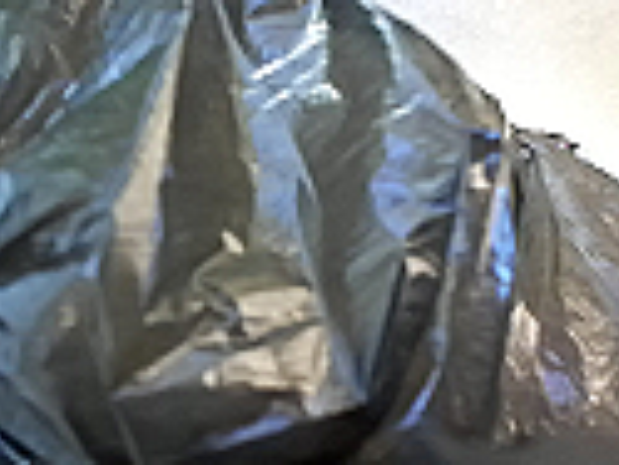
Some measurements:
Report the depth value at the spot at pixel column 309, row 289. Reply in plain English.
From where the picture was taken, the spot at pixel column 309, row 289 is about 12.4 centimetres away.
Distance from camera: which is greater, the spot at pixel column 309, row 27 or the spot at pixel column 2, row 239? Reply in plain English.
In this photo, of the spot at pixel column 309, row 27 and the spot at pixel column 2, row 239, the more distant one is the spot at pixel column 309, row 27.
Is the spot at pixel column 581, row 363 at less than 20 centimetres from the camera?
Yes
